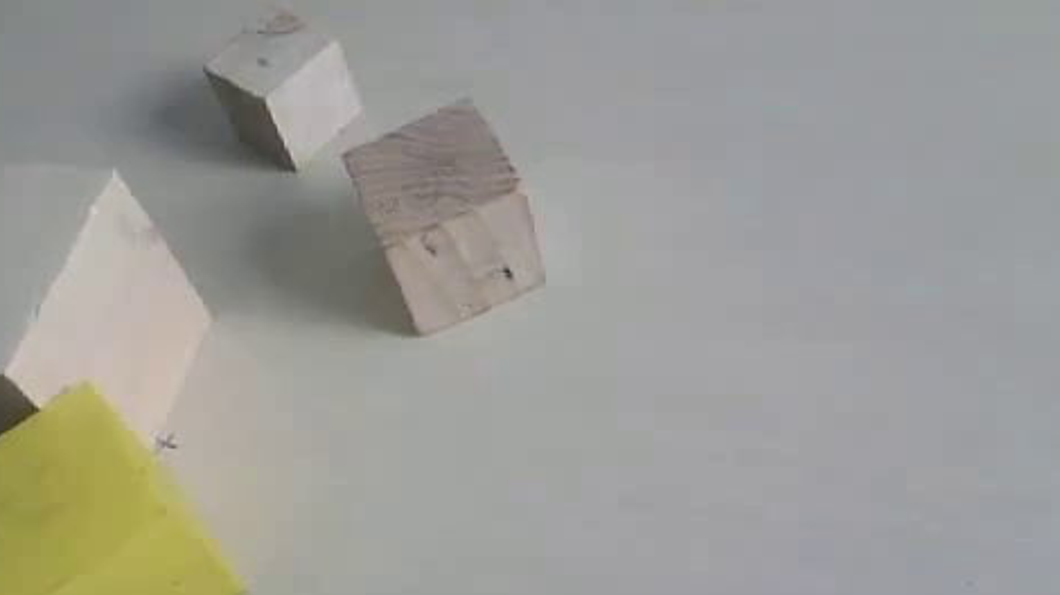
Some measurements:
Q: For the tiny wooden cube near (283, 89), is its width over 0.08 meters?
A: no
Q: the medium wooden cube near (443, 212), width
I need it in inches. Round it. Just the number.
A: 2
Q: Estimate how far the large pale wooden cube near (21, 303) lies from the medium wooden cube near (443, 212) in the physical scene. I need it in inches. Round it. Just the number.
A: 5
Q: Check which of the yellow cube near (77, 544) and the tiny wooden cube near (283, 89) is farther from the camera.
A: tiny wooden cube
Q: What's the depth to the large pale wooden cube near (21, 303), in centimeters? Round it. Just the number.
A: 33
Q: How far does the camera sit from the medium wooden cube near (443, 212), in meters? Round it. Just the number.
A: 0.35
